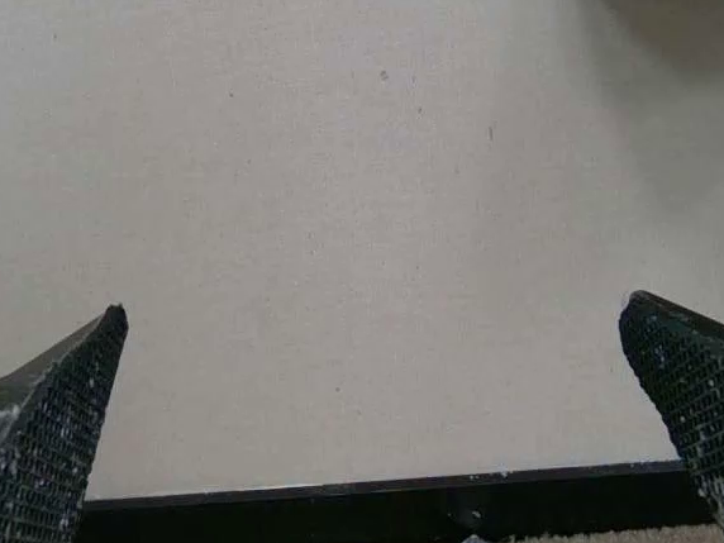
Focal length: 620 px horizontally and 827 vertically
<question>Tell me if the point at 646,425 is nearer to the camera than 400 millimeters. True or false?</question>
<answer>false</answer>
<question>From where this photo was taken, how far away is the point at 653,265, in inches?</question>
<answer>It's 19.6 inches away.</answer>
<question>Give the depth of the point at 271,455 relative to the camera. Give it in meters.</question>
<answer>It's 0.551 meters away.</answer>
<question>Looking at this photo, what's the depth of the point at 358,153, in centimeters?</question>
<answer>I'd estimate 46.2 centimeters.</answer>
